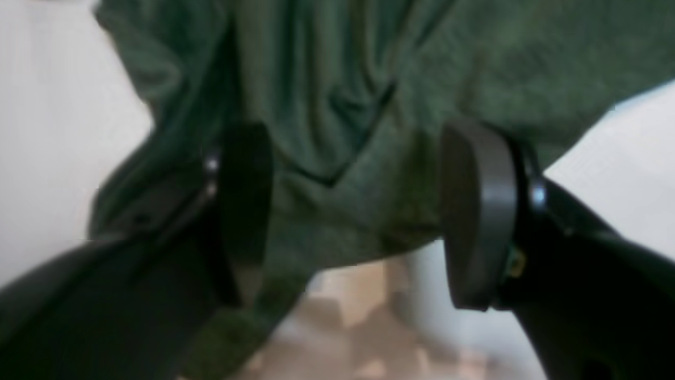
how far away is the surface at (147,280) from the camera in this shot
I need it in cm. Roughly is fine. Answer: That's 7 cm.
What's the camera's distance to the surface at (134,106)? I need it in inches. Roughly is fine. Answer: 7 in or so.
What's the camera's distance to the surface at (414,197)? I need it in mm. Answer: The surface at (414,197) sits about 156 mm away.
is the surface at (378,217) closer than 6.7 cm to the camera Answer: no
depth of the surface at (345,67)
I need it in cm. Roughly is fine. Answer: Roughly 16 cm.
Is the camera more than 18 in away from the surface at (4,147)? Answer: no
